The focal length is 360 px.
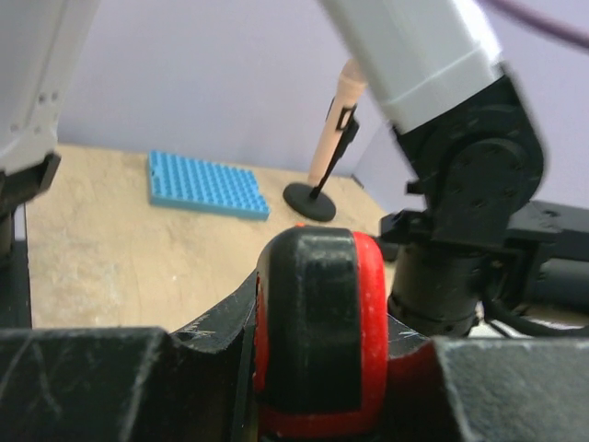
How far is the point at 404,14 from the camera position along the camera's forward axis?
0.155 meters

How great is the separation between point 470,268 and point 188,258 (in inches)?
14.32

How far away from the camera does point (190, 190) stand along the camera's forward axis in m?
0.562

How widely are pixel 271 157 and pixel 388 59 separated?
68.1 centimetres

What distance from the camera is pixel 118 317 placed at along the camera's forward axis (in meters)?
0.369

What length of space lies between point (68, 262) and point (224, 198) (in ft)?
0.810

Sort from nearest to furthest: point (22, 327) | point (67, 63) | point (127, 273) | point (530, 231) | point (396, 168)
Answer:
point (530, 231), point (67, 63), point (22, 327), point (127, 273), point (396, 168)

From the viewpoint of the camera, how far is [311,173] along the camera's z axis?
0.684 m

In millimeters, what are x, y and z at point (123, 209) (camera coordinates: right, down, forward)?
(-244, -23, 494)

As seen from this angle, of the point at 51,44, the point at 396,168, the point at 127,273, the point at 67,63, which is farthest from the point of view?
the point at 396,168

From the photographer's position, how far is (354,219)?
2.555 feet

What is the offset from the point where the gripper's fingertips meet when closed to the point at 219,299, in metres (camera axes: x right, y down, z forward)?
(-0.100, 0.072, 0.295)

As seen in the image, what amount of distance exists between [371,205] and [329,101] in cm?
26.2

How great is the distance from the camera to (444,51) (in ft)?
0.515

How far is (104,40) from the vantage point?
527 mm

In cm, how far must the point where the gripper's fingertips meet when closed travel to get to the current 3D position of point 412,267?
10.5

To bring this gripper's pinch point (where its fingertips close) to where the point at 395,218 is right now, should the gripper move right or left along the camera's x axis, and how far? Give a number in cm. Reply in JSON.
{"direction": "right", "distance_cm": 6.1}

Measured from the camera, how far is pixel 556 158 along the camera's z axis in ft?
2.070

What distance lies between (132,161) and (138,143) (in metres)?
0.083

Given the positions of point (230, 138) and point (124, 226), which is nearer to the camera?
point (124, 226)

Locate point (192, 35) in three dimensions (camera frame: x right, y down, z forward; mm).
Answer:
(-176, -309, 581)

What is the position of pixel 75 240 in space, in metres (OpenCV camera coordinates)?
(-0.264, 0.017, 0.419)

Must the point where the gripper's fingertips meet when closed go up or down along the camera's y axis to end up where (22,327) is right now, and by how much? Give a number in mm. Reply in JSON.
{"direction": "down", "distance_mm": 71}

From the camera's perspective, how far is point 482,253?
0.670ft

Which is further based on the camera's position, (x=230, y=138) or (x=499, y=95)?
(x=230, y=138)

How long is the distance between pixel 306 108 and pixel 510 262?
25.52 inches
